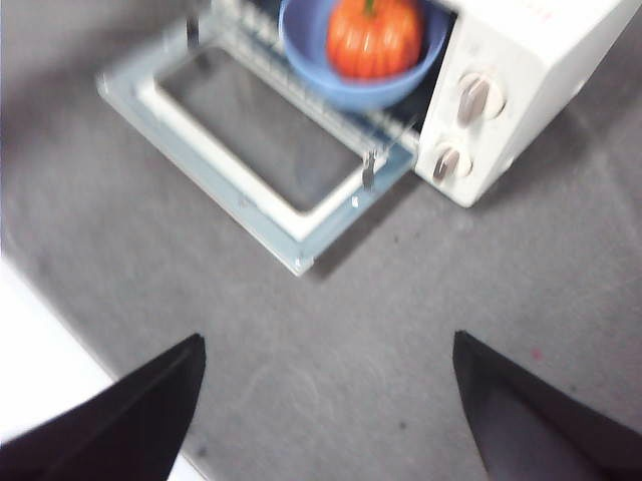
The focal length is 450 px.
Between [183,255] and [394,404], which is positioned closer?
[394,404]

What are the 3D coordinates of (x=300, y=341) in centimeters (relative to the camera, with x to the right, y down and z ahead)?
(-2.5, 8.9, 39.2)

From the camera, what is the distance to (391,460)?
13.90 inches

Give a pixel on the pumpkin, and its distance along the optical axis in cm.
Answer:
(373, 37), 35.5 cm

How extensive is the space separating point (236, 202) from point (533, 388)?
1.213 feet

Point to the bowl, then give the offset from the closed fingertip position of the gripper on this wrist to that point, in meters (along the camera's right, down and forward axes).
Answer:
(350, 96), offset (0.016, -0.144, 0.240)

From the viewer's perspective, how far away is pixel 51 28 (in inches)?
21.50

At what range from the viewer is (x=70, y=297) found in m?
0.407

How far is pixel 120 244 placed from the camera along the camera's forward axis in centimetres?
43.0

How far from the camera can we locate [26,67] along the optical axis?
0.520 m

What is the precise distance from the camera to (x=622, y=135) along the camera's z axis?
1.604 ft

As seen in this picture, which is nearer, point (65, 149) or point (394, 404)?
point (394, 404)

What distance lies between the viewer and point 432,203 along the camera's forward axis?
45.2 centimetres

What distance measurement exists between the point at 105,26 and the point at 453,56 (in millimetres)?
448

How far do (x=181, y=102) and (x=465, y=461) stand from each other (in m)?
0.448

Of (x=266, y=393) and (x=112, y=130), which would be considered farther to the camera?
(x=112, y=130)

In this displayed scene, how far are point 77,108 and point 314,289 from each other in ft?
1.093

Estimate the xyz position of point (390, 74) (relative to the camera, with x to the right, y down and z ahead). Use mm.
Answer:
(50, -134, 370)

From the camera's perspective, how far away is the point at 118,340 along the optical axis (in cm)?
39.1
